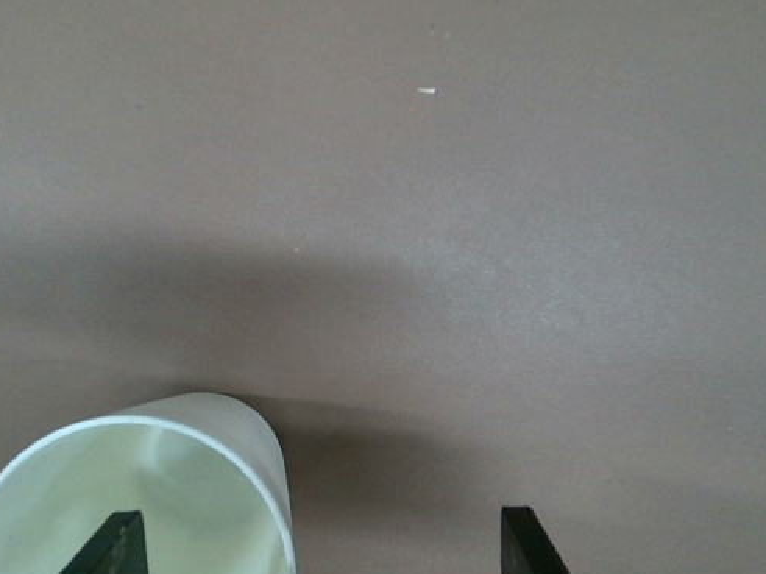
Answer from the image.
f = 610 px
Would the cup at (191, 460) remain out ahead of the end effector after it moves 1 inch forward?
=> Yes
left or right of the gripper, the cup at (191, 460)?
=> Left
